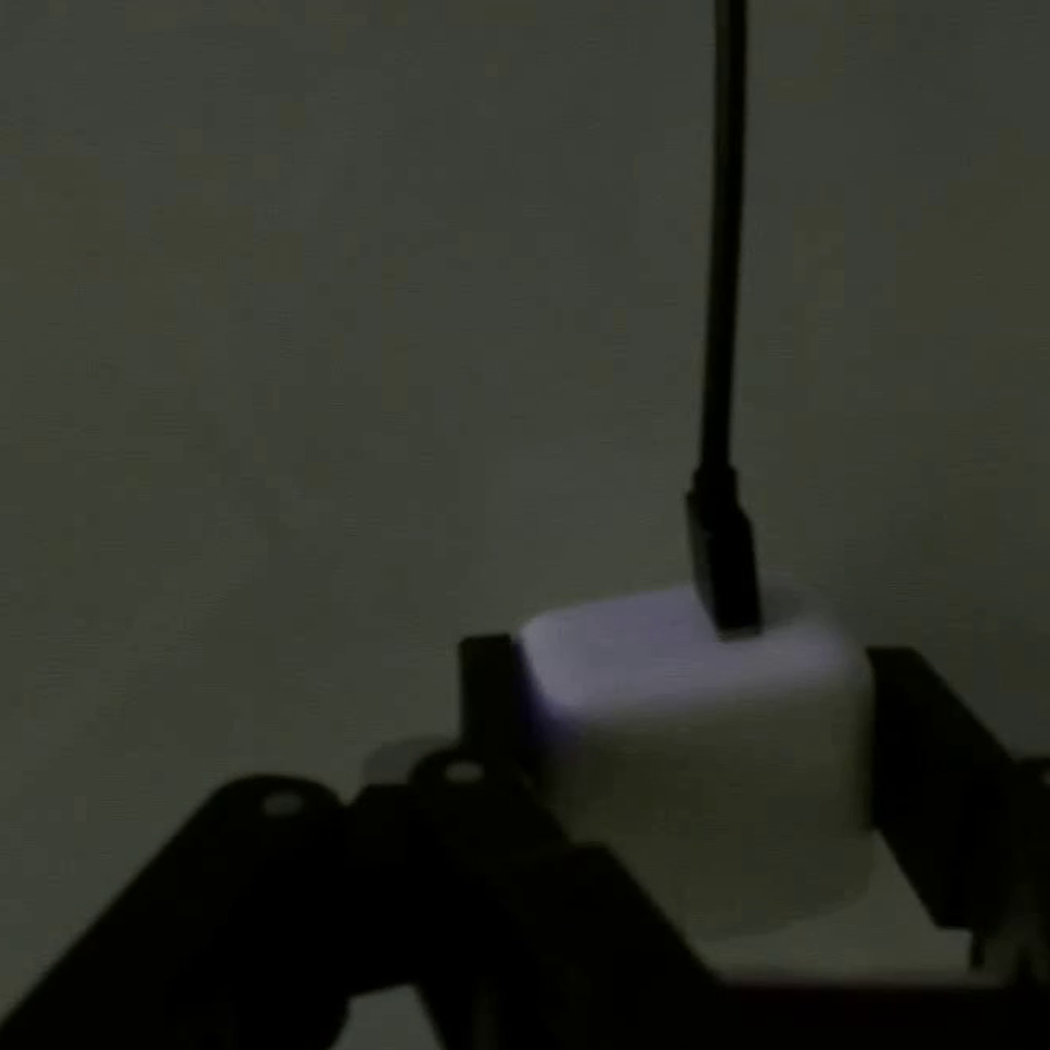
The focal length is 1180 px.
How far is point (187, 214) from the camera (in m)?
0.160
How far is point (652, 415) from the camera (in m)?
0.179
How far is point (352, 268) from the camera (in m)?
0.165
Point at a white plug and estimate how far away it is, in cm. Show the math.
Location: (702, 728)
Edge pixels: (684, 587), (739, 933)
Size in the image = sqrt((739 - 684)**2 + (933 - 587)**2) = 350 px
Actual size ~ 4.7 cm
Distance = focal length * actual size / size in the image = 1180 * 4.7 / 350 = 15.8 cm
